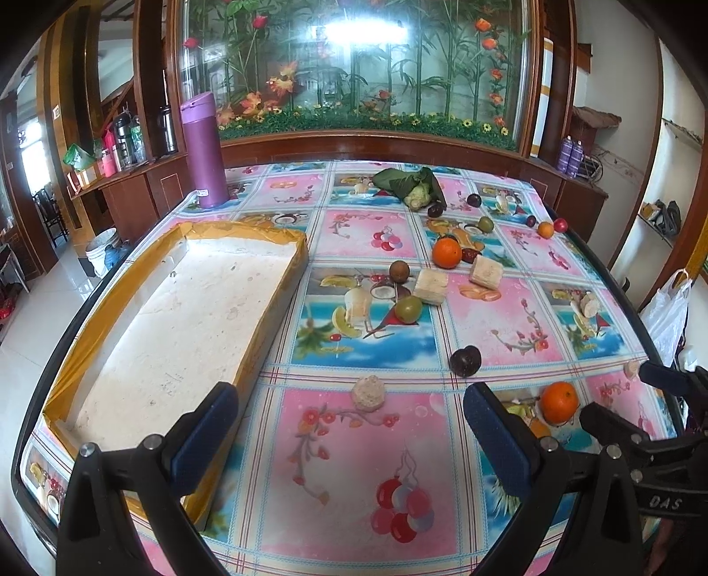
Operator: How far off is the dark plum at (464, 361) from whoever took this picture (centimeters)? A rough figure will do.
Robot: approx. 20 cm
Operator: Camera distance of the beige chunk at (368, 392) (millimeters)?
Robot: approx. 180 mm
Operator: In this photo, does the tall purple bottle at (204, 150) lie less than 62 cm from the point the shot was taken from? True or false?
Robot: true
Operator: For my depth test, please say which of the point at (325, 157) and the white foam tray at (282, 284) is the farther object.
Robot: the point at (325, 157)
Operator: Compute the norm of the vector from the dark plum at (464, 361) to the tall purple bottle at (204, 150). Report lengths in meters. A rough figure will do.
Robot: approx. 0.50 m
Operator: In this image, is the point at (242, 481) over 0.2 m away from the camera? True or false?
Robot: false
